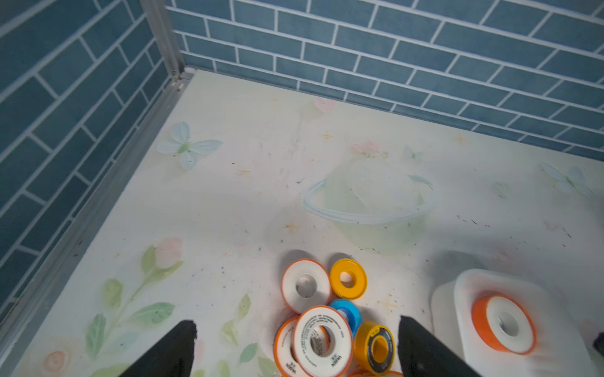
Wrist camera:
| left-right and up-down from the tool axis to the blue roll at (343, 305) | 6.8 cm to the right; 17.0 cm down |
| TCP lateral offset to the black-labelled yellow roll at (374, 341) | 10.3 cm to the right |
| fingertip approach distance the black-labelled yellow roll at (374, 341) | 10.6 cm |
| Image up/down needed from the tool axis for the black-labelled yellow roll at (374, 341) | down |
